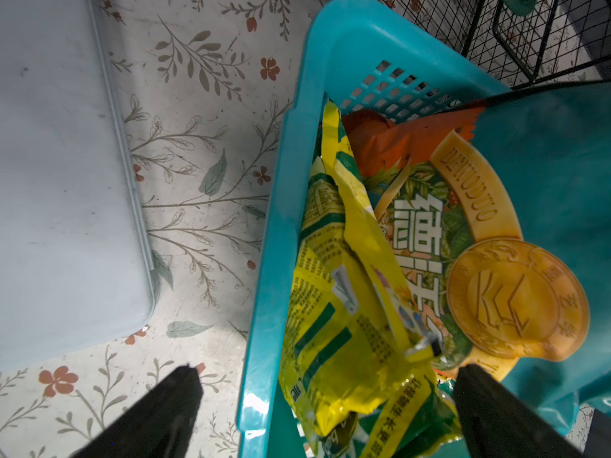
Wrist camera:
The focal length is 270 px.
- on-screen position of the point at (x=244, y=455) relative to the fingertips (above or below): below
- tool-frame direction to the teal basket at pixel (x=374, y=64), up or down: up
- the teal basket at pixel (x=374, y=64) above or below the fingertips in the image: above
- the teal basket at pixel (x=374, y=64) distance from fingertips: 6.1 inches
